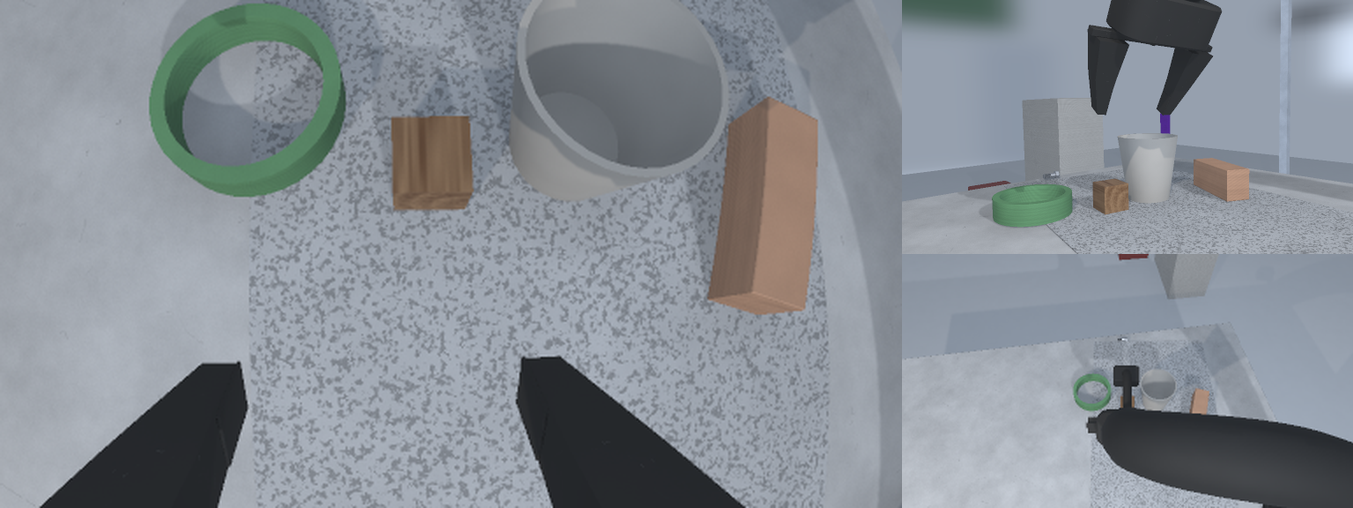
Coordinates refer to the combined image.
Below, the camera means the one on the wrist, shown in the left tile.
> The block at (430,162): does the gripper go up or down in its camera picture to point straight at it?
up
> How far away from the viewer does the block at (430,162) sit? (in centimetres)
22.5 centimeters
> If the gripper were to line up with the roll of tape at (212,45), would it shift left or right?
left
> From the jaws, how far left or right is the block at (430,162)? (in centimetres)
2.1 centimeters right
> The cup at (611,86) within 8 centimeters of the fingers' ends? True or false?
false
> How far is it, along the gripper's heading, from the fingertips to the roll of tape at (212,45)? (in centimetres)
17.5 centimeters
